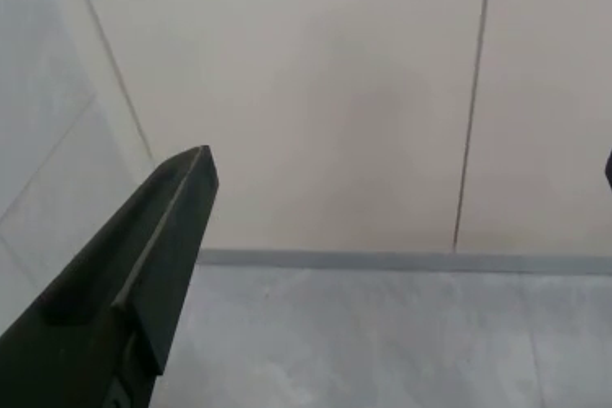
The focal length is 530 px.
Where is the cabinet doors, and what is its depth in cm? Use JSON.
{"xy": [296, 64], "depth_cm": 55.5}
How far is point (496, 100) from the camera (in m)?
0.585
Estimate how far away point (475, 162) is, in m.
0.646
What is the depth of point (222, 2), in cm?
50.9
